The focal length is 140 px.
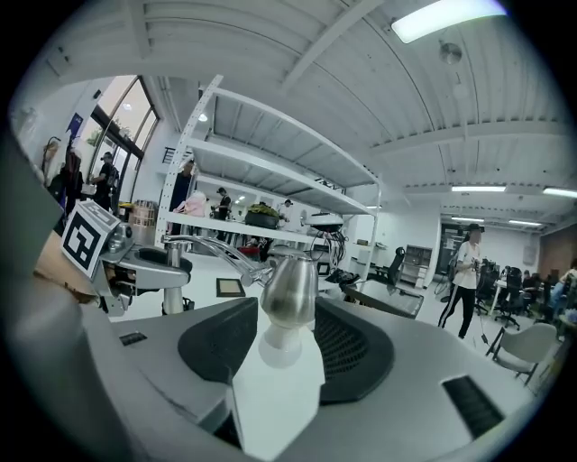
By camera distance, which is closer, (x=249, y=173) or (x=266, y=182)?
(x=249, y=173)

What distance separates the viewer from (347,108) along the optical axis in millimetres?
1421

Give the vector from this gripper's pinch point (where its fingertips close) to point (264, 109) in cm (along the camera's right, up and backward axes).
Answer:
(-15.5, 86.1, -61.7)

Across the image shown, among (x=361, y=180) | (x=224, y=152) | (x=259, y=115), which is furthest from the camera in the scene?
(x=361, y=180)

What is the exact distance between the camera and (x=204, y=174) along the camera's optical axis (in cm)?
108.4

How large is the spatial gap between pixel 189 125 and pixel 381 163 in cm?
328.4

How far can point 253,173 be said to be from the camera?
999mm

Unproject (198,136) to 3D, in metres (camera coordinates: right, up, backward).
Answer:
(-4.205, 4.381, -4.899)

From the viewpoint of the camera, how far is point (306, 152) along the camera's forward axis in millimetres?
1238

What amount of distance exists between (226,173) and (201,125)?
266.95 inches

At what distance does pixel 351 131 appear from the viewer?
72.30 inches

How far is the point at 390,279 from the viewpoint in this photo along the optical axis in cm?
205.0

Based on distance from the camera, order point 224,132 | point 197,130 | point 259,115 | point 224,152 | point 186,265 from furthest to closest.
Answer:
point 197,130 > point 224,132 > point 259,115 > point 224,152 > point 186,265

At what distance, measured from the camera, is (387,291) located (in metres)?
1.096

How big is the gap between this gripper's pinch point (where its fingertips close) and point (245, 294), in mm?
465

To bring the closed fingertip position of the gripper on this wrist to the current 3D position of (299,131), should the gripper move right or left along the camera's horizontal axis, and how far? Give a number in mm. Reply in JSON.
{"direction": "right", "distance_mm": 93}

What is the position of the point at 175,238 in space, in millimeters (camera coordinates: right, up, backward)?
(-170, -12, -168)

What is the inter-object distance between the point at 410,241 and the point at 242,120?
5.137 metres

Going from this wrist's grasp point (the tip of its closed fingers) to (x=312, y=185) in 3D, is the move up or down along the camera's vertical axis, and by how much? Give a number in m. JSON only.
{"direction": "up", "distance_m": 0.384}

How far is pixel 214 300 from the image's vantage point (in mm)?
413

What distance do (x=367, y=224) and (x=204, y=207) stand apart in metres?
5.394

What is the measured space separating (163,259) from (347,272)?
1.465m

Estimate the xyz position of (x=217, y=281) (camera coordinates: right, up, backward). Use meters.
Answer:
(-0.312, -0.226, -0.535)

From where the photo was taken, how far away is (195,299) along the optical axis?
391 millimetres

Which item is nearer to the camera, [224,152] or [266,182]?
[224,152]

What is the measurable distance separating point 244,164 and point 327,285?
1.206 meters

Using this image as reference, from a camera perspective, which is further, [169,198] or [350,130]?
[350,130]
